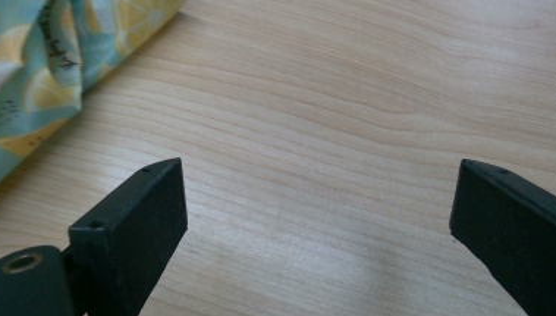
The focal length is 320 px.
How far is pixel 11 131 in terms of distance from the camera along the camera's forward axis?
13.2cm

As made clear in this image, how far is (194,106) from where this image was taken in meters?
0.160

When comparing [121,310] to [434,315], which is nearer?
[121,310]

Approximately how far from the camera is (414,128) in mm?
153

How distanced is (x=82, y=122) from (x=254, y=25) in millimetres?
105

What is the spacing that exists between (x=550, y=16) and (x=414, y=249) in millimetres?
180

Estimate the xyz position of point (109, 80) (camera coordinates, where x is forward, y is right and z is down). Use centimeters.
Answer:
(16.8, -8.8, -4.1)

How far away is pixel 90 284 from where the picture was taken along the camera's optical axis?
0.062 metres

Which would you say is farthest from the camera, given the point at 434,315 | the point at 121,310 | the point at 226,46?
the point at 226,46

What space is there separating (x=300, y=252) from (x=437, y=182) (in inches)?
2.73

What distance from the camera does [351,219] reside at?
0.437ft

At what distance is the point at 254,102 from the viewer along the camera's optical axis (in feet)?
0.528

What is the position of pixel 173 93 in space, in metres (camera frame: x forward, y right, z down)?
(0.164, -0.053, -0.033)

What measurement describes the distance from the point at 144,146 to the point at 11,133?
5.0cm

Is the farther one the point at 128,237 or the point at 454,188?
the point at 454,188

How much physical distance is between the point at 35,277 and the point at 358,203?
0.111 m

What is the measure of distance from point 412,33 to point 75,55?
0.591ft

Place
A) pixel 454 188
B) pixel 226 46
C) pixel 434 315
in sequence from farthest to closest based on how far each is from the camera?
pixel 226 46 > pixel 454 188 > pixel 434 315

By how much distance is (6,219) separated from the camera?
13.4cm

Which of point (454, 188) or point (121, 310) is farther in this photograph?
point (454, 188)

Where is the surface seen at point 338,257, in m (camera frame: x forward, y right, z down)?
(0.126, 0.024, 0.040)

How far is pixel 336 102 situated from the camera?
0.161m

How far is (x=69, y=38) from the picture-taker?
6.00 inches
